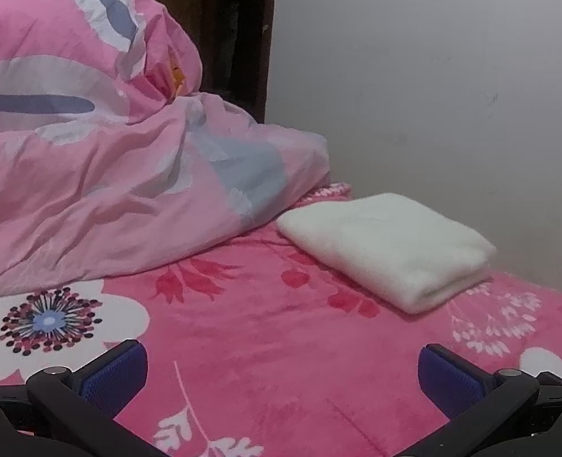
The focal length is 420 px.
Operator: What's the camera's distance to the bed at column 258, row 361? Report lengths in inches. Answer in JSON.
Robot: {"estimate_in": 16.6}
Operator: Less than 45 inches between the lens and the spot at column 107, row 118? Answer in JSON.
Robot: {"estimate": true}
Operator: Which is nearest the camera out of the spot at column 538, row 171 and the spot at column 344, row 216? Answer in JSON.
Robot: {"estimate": "spot at column 344, row 216"}
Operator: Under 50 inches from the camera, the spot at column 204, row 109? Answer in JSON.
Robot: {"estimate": true}
